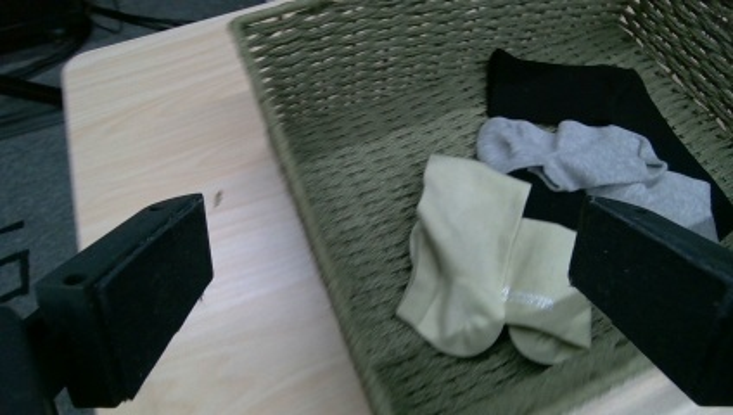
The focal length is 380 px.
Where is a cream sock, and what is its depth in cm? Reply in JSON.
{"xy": [474, 197], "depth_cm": 27.7}
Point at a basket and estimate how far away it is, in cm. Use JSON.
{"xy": [367, 68], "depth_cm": 30.8}
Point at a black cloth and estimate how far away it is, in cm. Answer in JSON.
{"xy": [540, 92], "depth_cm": 34.5}
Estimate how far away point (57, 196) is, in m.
1.030
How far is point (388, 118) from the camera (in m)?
0.338
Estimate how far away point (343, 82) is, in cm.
31.1
